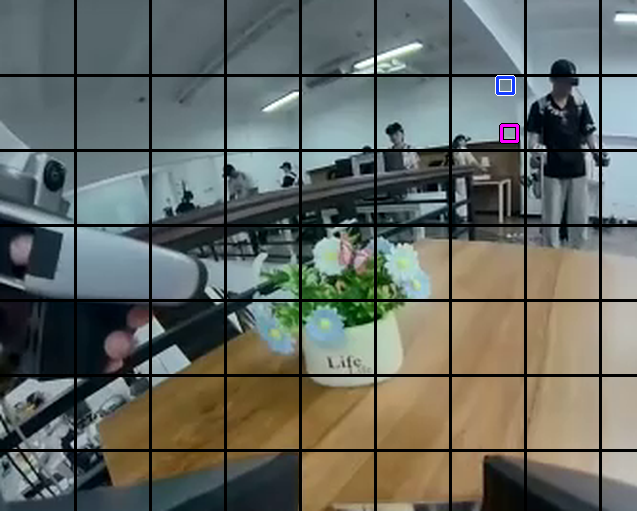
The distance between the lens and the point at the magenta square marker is 14.3 ft.
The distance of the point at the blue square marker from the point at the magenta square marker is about 2.8 ft.
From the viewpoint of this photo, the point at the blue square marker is 13.7 ft away.
